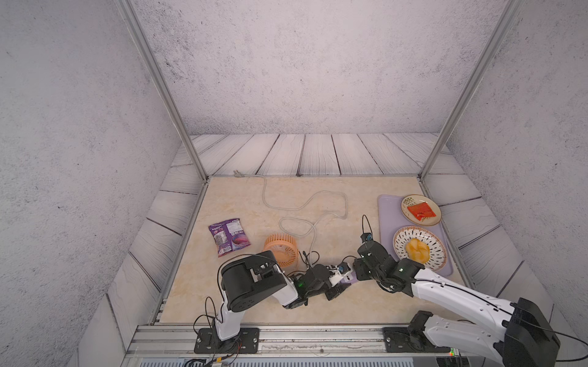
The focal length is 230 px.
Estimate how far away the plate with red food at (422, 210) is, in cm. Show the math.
Real size ≈ 17.3 cm
Endpoints: (402, 210), (441, 210)
Apparent size = 441 − 402 = 39 px
Distance from the camera = focal length × real size / apparent size = 230 × 17.3 / 39 = 102.0 cm
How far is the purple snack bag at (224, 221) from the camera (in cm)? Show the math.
Real size ≈ 13.4 cm
Endpoints: (208, 225), (239, 217)
Apparent size = √((239 − 208)² + (225 − 217)²) = 32 px
Distance from the camera = focal length × real size / apparent size = 230 × 13.4 / 32 = 96.3 cm
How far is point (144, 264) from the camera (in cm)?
80.3
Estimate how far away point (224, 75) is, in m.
0.88
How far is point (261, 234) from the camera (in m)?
1.01
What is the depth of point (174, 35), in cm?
77.8
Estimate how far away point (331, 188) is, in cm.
119.0
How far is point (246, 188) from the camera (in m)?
1.20
